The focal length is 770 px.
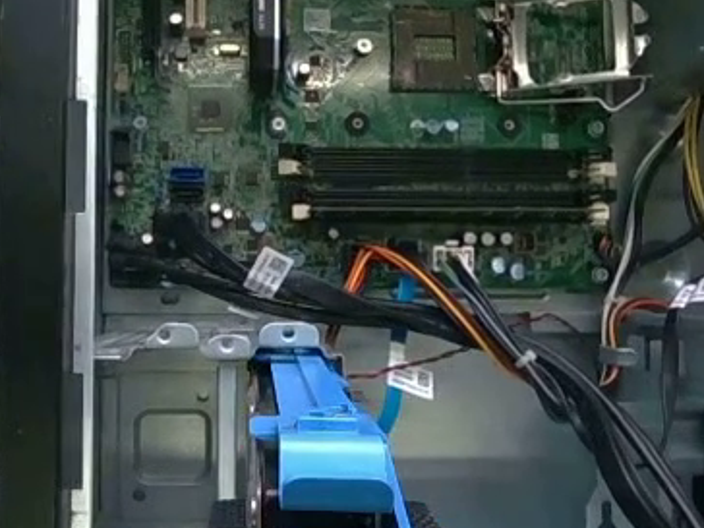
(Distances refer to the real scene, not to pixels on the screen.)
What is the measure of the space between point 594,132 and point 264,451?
0.31 m

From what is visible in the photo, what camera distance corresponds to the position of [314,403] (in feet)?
0.50

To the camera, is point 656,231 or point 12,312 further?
point 656,231

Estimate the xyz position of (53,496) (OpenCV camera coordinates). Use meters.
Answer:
(-0.079, 0.062, 0.197)

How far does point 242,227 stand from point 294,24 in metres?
0.10

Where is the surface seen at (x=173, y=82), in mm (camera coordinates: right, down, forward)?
(-86, -87, 360)

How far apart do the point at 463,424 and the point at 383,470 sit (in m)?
0.28

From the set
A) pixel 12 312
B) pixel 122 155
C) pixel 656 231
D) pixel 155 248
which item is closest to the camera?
pixel 12 312

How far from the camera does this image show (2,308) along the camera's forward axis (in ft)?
0.64

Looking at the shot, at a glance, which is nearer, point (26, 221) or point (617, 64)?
point (26, 221)

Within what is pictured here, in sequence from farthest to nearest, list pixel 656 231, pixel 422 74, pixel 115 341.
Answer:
pixel 656 231, pixel 422 74, pixel 115 341

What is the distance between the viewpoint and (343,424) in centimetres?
13.3

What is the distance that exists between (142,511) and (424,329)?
0.17m

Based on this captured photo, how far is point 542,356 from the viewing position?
329mm

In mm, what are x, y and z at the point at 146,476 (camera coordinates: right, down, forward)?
(-100, 103, 366)

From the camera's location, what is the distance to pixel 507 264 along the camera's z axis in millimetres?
380

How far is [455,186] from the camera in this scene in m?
0.37

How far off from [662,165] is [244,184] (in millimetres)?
210

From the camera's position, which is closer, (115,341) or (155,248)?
(115,341)

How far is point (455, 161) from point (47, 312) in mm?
227

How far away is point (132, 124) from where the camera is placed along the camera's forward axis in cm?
35.6

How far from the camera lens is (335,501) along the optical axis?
11.8 centimetres

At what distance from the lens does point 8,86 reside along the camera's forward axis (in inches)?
7.83
